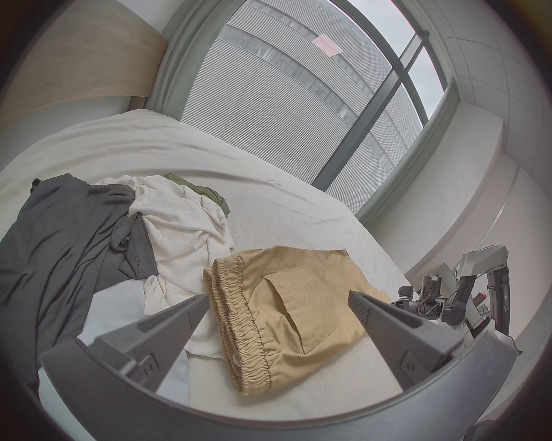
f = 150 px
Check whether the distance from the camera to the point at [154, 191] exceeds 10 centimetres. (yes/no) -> yes
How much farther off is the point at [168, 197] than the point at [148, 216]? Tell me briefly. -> Something like 4.7 centimetres.
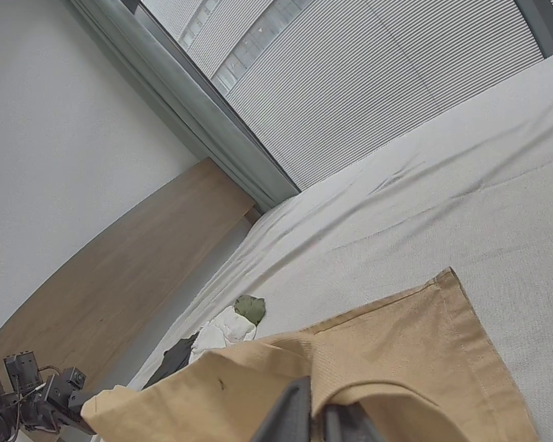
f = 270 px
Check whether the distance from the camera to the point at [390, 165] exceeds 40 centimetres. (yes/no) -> yes
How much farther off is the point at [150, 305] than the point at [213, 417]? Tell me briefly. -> Something like 88.4 centimetres.
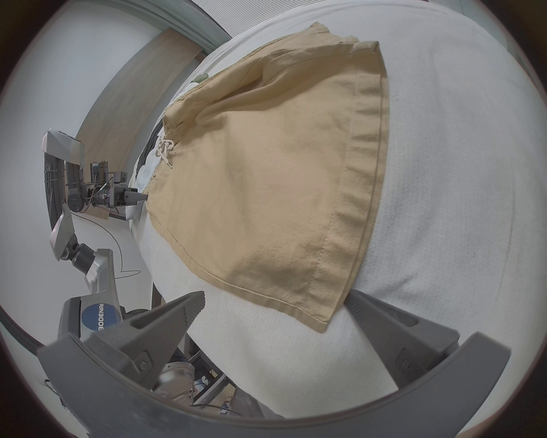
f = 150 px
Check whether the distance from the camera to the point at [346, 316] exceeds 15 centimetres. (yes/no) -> no
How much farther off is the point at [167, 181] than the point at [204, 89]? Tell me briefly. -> Something like 11.6 centimetres.
